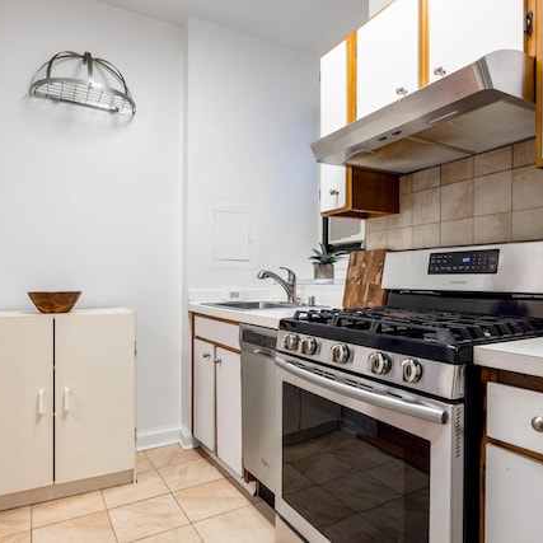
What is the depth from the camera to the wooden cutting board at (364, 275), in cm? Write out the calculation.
Edge pixels: (364, 249), (364, 307)
Real size parallel to the image plane: about 28.4 cm
Size in the image = 307 - 249 = 58 px
Focal length: about 410 px
Distance from the camera = focal length * real size / size in the image = 410 * 28.4 / 58 = 200.8 cm
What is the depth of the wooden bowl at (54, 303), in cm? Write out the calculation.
Edge pixels: (27, 294), (81, 294)
Real size parallel to the image plane: about 26.0 cm
Size in the image = 81 - 27 = 54 px
Distance from the camera = focal length * real size / size in the image = 410 * 26.0 / 54 = 197.4 cm
